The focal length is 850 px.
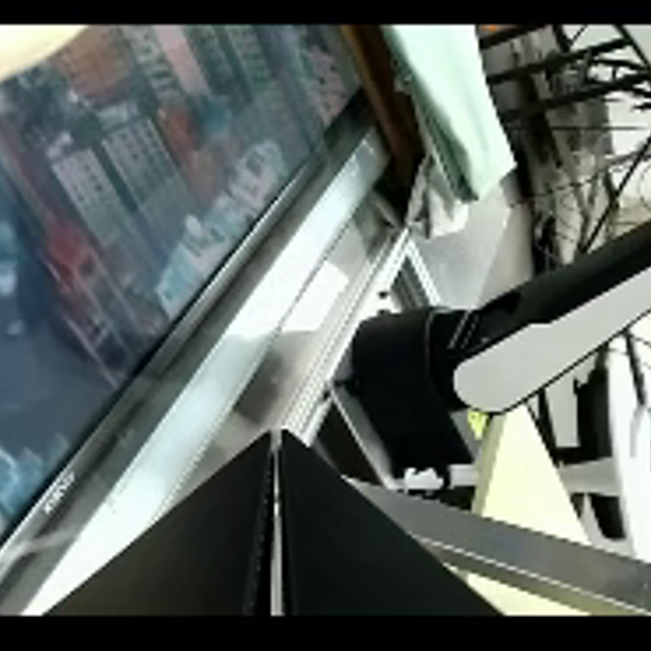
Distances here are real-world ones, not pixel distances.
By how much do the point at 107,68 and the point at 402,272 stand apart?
0.396 m

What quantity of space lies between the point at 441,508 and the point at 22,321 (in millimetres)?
271

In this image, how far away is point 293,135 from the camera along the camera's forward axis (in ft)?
2.489

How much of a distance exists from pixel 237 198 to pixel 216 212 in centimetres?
3.3

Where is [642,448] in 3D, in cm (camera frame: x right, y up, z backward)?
(59.1, -23.1, -161.7)

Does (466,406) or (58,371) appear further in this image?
(466,406)

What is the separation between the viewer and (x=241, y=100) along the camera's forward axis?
0.692 metres

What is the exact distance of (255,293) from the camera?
2.132ft

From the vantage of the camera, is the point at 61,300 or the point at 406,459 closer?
the point at 61,300

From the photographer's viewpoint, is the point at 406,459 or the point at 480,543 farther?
the point at 406,459

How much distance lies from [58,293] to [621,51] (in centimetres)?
266.9

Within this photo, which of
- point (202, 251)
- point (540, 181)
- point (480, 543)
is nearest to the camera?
point (480, 543)

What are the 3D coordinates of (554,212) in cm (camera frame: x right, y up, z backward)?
(103.6, 51.2, -391.3)

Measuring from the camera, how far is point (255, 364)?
633 millimetres

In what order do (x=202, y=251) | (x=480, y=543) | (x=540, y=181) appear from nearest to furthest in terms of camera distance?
(x=480, y=543) < (x=202, y=251) < (x=540, y=181)

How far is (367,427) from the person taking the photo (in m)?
0.724

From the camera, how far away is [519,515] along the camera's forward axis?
3.057ft

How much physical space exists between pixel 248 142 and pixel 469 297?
1.415 feet

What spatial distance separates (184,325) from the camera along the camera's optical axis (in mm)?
598

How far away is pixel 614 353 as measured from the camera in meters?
1.635

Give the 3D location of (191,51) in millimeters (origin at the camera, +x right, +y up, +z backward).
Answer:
(-102, 210, -642)

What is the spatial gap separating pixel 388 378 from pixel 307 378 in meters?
0.068

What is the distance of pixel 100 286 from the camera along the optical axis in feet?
1.736
